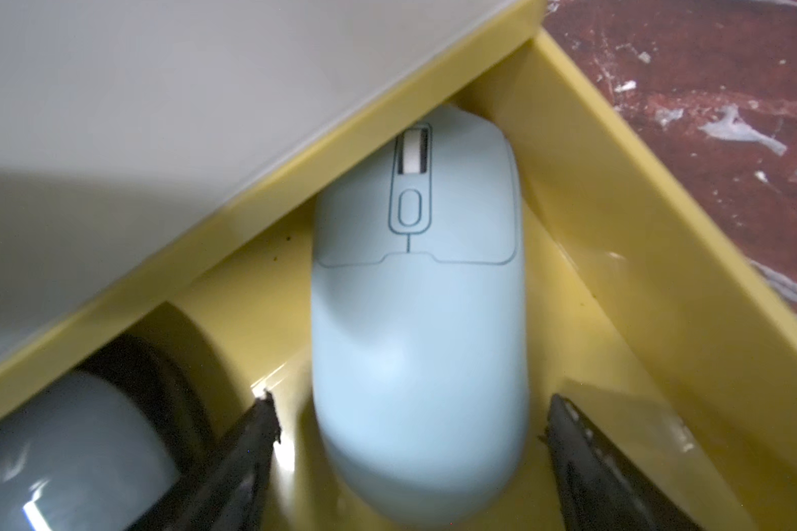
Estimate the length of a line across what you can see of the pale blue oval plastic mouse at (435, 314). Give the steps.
Actual size ≈ 5.2 cm
Opposite edges: (311, 319), (525, 312)
Apparent size = √((525 - 311)² + (319 - 312)²) = 214 px
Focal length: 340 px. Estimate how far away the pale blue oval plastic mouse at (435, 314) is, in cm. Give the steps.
Distance from the camera = focal length × actual size / apparent size = 340 × 5.2 / 214 = 8.3 cm
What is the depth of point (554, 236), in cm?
11.4
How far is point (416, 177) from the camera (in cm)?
8.7
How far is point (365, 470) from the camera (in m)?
0.08
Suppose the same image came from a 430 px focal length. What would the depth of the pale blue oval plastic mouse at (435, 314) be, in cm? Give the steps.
Distance from the camera = focal length × actual size / apparent size = 430 × 5.2 / 214 = 10.4 cm
